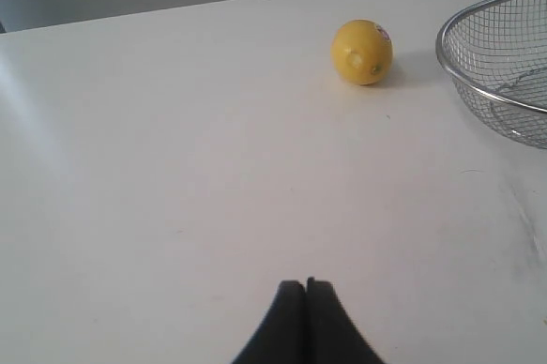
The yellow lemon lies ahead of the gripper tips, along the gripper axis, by 330 mm.
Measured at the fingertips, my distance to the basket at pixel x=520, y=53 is 383 mm.
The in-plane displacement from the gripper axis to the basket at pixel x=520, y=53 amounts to 194 mm to the right and 42 mm up.
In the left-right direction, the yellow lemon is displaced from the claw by 54 mm to the right.
